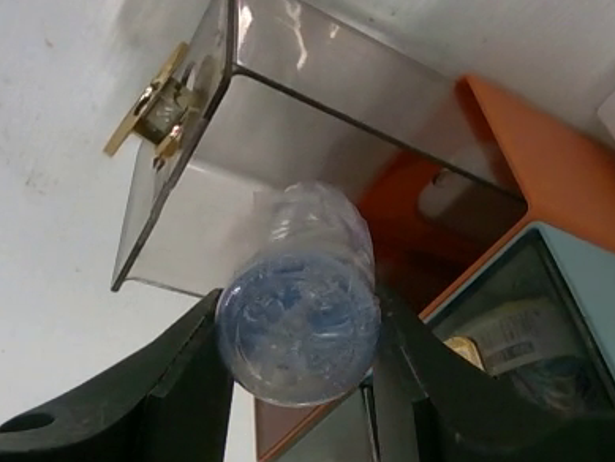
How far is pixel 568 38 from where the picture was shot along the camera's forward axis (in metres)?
0.215

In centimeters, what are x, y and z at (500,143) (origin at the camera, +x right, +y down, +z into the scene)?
(5.9, -2.7, 18.8)

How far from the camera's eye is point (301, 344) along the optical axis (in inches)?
4.82

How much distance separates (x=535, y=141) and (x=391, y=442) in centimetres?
13.5

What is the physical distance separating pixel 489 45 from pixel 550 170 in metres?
0.052

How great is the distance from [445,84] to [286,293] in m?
0.117

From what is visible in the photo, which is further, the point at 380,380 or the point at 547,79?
the point at 547,79

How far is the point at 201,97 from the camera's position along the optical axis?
0.150 meters

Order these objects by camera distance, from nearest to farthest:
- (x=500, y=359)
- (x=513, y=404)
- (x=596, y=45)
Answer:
(x=513, y=404) → (x=500, y=359) → (x=596, y=45)

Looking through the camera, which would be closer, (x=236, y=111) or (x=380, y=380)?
(x=380, y=380)

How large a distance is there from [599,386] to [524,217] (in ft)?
0.170

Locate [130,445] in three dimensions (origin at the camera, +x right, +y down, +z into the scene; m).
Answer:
(-0.019, 0.024, 0.069)

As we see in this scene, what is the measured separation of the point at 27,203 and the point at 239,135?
0.089 m

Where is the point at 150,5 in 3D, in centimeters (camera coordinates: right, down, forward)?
(-4.8, -7.0, 19.3)

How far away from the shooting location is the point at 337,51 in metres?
0.176

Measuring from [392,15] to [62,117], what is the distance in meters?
0.119

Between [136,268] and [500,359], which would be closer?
[500,359]

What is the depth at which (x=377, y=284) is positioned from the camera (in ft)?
0.464

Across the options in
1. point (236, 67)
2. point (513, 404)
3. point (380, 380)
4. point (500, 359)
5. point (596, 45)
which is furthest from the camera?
point (596, 45)

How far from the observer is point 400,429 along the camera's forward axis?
8.8 cm

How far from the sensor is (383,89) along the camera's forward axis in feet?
0.570

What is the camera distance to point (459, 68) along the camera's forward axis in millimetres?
220

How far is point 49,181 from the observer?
0.784 feet
